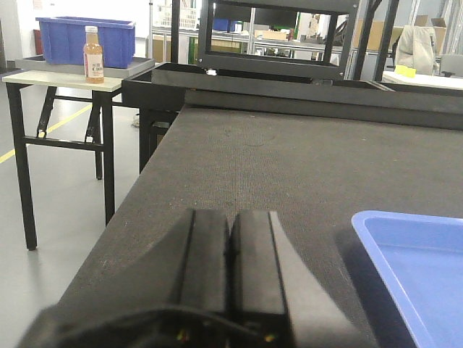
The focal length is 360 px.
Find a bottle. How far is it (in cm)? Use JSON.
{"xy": [92, 54], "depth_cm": 118.9}
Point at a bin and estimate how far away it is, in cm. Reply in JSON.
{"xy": [66, 40], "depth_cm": 129.3}
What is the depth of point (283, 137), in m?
0.759
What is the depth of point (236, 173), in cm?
55.8
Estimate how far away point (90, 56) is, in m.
1.187
